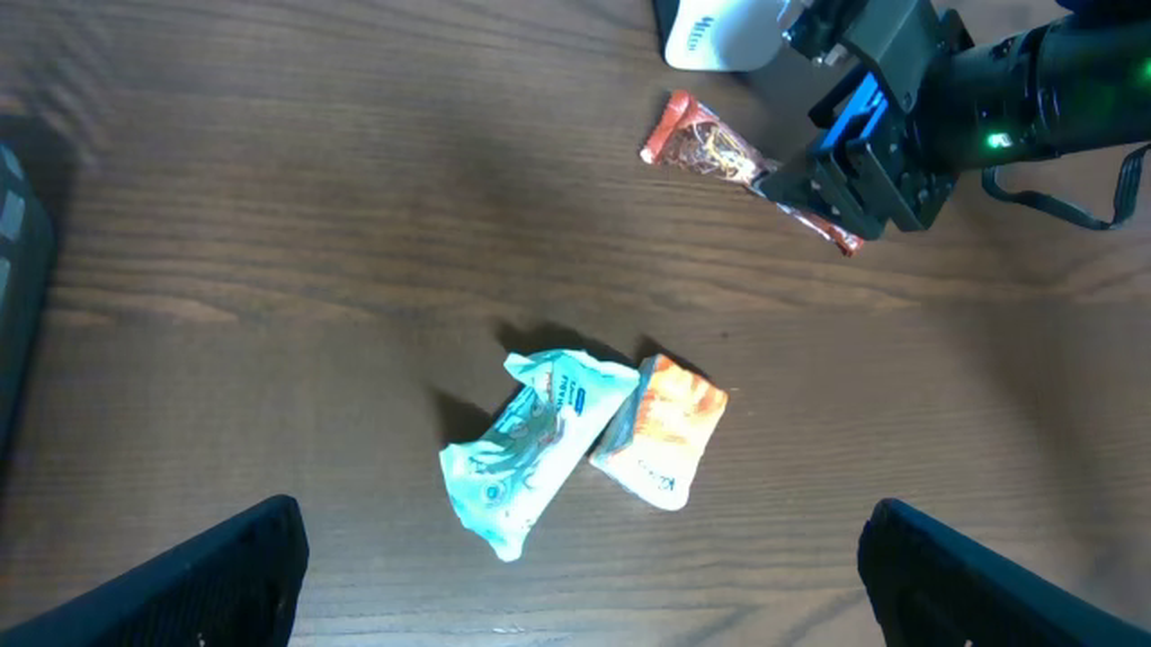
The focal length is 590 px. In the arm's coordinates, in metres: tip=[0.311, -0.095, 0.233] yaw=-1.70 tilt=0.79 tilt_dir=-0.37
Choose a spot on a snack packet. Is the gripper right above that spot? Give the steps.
Snack packet: pixel (506, 469)
Going straight down, the gripper lands at: (480, 512)
Error right in the picture ≈ 0.012 m
Error up in the picture ≈ 0.021 m
Picture right, in the arm's axes = (cos(yaw), sin(yaw)) = (cos(-1.70), sin(-1.70)) = (-0.129, -0.992)
Picture up, in the arm's axes = (-sin(yaw), cos(yaw)) = (0.992, -0.129)
Move = error right · picture right + error up · picture up = 0.012 · (-0.129, -0.992) + 0.021 · (0.992, -0.129) = (0.019, -0.015) m
New position = tip + move = (0.311, -0.095) + (0.019, -0.015) = (0.330, -0.110) m
Distance to move = √(0.019² + (-0.015)²) = 0.024 m
Lined up (within 0.02 m)? 0.024 ≥ 0.02, so no
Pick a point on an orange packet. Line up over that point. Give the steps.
Orange packet: pixel (693, 142)
Going straight down, the gripper lands at: (480, 512)
Error right in the picture ≈ 0.134 m
Error up in the picture ≈ 0.248 m
Picture right, in the arm's axes = (cos(yaw), sin(yaw)) = (cos(-1.70), sin(-1.70)) = (-0.129, -0.992)
Picture up, in the arm's axes = (-sin(yaw), cos(yaw)) = (0.992, -0.129)
Move = error right · picture right + error up · picture up = 0.134 · (-0.129, -0.992) + 0.248 · (0.992, -0.129) = (0.229, -0.165) m
New position = tip + move = (0.311, -0.095) + (0.229, -0.165) = (0.540, -0.260) m
Distance to move = √(0.229² + (-0.165)²) = 0.282 m
Lined up already (within 0.02 m)? 0.282 ≥ 0.02, so no
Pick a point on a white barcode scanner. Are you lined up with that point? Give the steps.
White barcode scanner: pixel (722, 35)
Going straight down, the gripper lands at: (480, 512)
Error right in the picture ≈ 0.145 m
Error up in the picture ≈ 0.317 m
Picture right, in the arm's axes = (cos(yaw), sin(yaw)) = (cos(-1.70), sin(-1.70)) = (-0.129, -0.992)
Picture up, in the arm's axes = (-sin(yaw), cos(yaw)) = (0.992, -0.129)
Move = error right · picture right + error up · picture up = 0.145 · (-0.129, -0.992) + 0.317 · (0.992, -0.129) = (0.296, -0.185) m
New position = tip + move = (0.311, -0.095) + (0.296, -0.185) = (0.607, -0.280) m
Distance to move = √(0.296² + (-0.185)²) = 0.349 m
Lined up (within 0.02 m)? 0.349 ≥ 0.02, so no
